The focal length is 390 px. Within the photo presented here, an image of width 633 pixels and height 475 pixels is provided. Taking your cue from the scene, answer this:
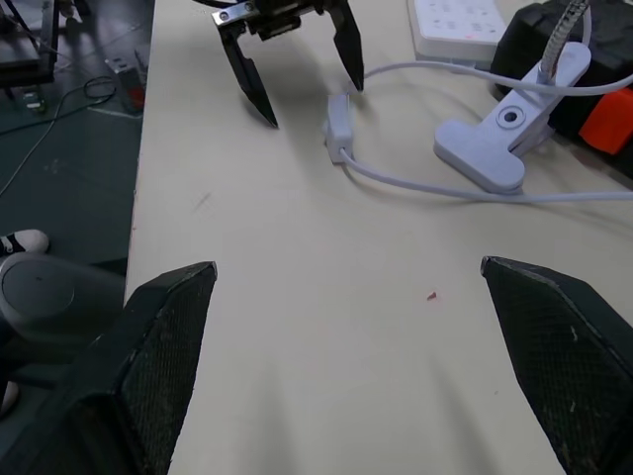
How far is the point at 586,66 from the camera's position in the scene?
0.274 meters

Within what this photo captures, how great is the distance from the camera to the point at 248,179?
0.276 metres

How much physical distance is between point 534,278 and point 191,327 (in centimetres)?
7.3

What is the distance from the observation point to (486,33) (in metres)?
0.391

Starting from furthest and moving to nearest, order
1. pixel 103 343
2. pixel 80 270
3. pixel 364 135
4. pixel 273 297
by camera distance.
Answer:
pixel 80 270 → pixel 364 135 → pixel 273 297 → pixel 103 343

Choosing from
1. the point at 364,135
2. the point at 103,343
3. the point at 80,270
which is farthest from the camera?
the point at 80,270

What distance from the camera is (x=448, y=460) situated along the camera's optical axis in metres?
0.172

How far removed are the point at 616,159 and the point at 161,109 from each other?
0.362 metres

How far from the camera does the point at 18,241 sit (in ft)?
3.580

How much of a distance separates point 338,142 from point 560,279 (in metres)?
0.215

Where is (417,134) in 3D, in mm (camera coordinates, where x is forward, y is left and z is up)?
(316, -87, 84)

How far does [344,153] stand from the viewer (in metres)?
0.277

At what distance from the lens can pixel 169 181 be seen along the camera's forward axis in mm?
272

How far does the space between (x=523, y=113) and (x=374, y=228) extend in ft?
0.477

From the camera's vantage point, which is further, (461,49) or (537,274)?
(461,49)

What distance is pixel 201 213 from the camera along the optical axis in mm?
256

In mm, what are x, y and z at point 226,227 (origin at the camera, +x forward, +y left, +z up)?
(250, 54, 6)

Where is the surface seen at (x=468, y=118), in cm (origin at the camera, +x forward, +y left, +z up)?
(33.5, -13.6, 10.3)

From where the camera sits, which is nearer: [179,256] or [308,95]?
[179,256]

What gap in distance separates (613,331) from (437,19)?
0.429 meters

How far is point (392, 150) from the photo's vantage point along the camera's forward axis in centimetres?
30.2

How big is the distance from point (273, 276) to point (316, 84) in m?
0.202
